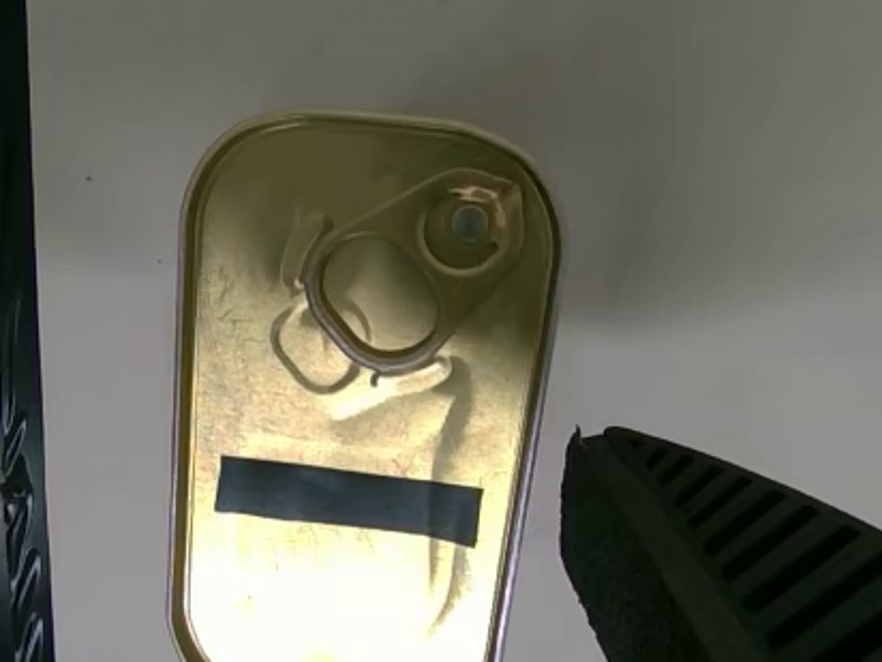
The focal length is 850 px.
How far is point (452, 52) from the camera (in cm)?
15.7
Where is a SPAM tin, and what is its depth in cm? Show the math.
Pixel: (337, 628)
Opposite edges: (176, 412), (536, 438)
Size in the image = √((536 − 176)² + (438 − 412)²) = 361 px
Real size ≈ 5.7 cm
Distance from the camera = focal length × real size / size in the image = 850 × 5.7 / 361 = 13.4 cm
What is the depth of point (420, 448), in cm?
13.2
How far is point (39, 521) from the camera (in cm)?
20.4
